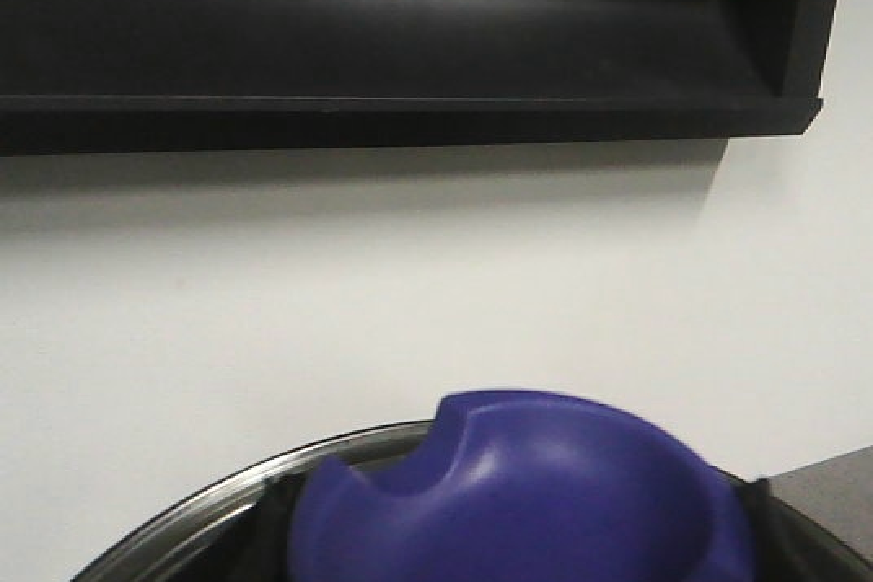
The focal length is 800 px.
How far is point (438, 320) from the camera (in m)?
0.487
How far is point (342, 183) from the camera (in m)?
0.434
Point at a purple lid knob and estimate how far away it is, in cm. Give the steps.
Position in the image: (541, 569)
Edges: (289, 559), (751, 559)
Span in pixels = 751 − 289 = 462 px
Physical span ≈ 5.3 cm
Depth = focal length × physical span ÷ span in pixels = 800 × 5.3 ÷ 462 = 9.2 cm
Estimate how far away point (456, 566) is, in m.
0.099
